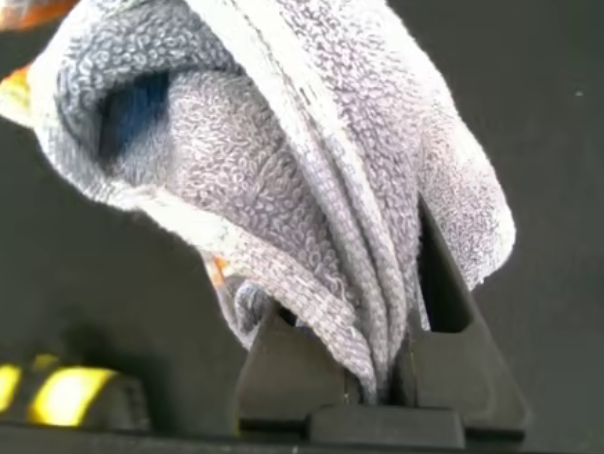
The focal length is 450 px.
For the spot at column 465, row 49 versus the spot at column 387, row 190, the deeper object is the spot at column 465, row 49.
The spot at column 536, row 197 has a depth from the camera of 32.2 centimeters.
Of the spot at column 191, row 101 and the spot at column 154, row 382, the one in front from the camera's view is the spot at column 191, row 101.
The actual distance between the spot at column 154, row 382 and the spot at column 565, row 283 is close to 28.7 centimeters.
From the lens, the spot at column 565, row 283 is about 31.6 centimeters away.
